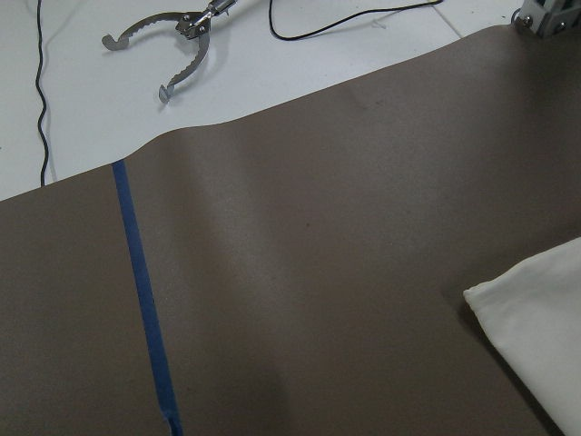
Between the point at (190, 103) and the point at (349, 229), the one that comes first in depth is the point at (349, 229).
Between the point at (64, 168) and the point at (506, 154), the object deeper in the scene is the point at (64, 168).
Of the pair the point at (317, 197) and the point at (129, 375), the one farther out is the point at (317, 197).
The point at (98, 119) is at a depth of 51 cm.
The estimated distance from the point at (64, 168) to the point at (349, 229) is 36 cm.
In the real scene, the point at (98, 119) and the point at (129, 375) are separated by 36 cm, point to point.
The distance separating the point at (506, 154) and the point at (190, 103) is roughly 36 cm.
